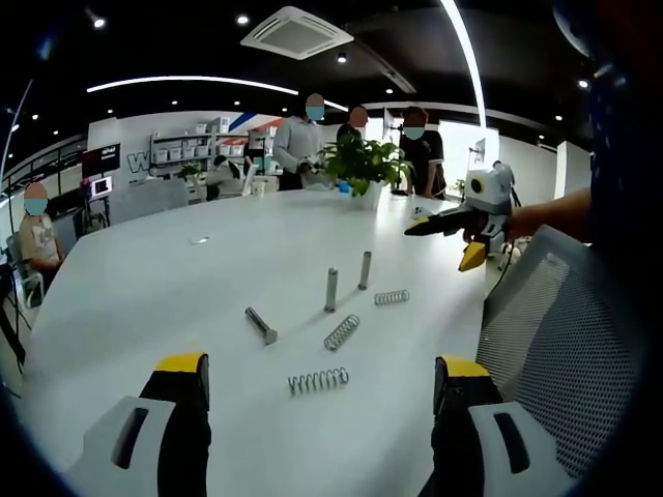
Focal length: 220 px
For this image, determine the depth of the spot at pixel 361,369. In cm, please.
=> 19 cm
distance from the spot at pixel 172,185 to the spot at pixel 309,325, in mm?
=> 1115 mm
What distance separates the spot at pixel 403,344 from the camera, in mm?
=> 221 mm
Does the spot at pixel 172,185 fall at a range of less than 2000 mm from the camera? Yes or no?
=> yes
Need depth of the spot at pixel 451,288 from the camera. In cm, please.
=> 34 cm
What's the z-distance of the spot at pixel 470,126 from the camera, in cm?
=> 347 cm
